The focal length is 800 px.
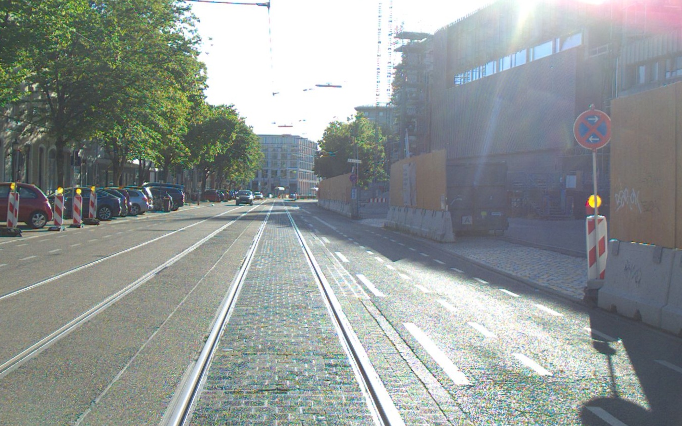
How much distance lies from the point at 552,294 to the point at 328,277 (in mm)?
3962

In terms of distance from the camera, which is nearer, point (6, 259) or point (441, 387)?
point (441, 387)

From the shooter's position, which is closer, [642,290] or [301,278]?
[642,290]

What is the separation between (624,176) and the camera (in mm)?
11991

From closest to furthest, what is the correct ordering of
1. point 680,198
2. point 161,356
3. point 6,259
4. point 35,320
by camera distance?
point 161,356, point 35,320, point 680,198, point 6,259

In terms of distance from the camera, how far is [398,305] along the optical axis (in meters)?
11.3

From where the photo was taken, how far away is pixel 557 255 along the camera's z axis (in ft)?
69.3

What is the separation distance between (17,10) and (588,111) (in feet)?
52.5

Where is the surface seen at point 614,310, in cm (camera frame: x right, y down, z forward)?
(397, 136, 1187)

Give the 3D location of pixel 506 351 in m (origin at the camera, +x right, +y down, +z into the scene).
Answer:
(1.67, 1.33, 8.18)

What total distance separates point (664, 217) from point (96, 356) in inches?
293

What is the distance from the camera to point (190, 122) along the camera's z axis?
58906 millimetres

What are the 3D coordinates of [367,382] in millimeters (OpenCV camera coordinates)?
(211, 1292, 6468)

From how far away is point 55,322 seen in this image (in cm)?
883

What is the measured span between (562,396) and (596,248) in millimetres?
6978

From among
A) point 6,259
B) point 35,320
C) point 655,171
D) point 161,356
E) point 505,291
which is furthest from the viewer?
point 6,259

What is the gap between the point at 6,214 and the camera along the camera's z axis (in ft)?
91.2

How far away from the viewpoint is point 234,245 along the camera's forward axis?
22168 millimetres

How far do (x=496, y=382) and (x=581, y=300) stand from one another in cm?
692

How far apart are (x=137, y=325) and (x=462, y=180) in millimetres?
22790

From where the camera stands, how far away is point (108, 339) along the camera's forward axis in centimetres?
796

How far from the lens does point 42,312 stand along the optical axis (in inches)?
372

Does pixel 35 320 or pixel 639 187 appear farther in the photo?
pixel 639 187
